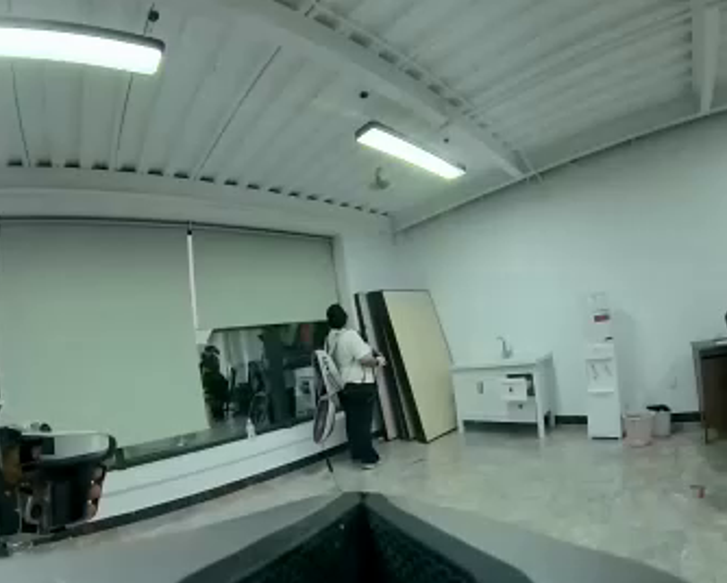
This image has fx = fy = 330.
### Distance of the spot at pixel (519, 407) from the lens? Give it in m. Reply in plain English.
The spot at pixel (519, 407) sits 3.11 m from the camera.

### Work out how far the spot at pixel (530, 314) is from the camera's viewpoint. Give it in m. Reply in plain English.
From the viewpoint of this photo, the spot at pixel (530, 314) is 3.56 m away.

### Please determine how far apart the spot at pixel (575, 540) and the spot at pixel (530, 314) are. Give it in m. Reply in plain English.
From the spot at pixel (575, 540) to the spot at pixel (530, 314) it is 2.65 m.

